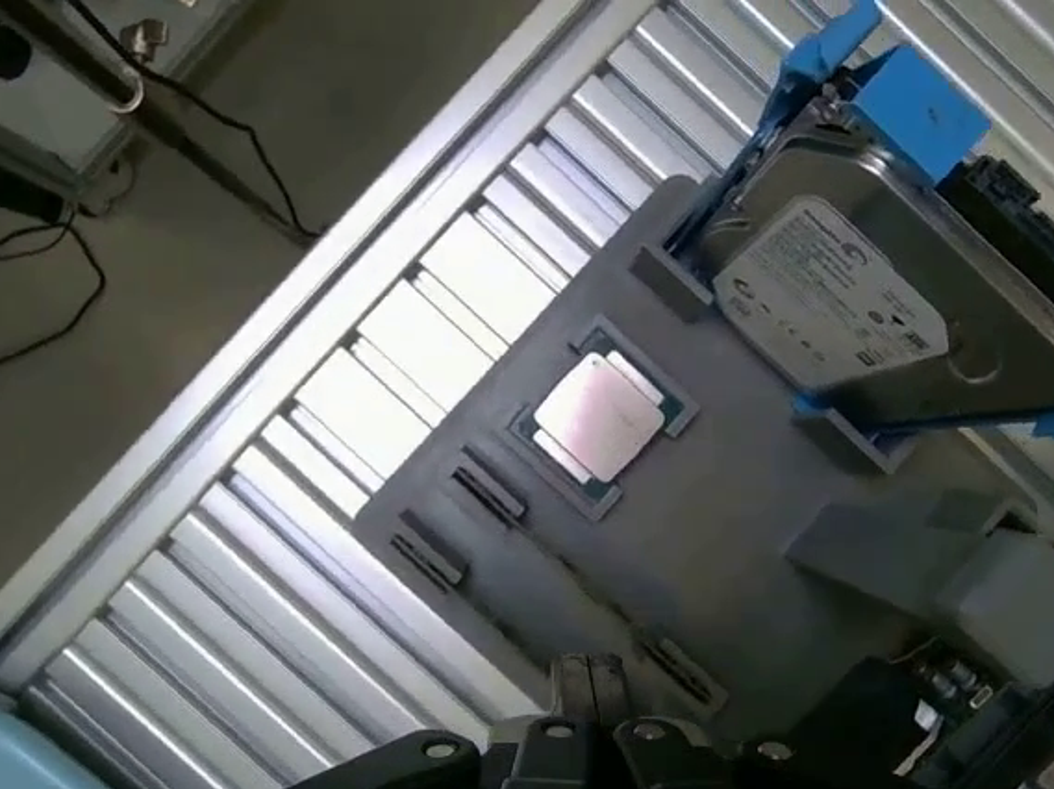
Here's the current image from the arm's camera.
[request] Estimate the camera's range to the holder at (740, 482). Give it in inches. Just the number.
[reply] 12.1
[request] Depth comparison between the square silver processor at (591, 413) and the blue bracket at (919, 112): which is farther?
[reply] square silver processor
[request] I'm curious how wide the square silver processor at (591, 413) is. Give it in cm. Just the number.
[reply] 4.8
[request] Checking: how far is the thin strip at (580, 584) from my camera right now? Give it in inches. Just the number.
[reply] 12.1
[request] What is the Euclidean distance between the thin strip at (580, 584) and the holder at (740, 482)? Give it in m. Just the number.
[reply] 0.080
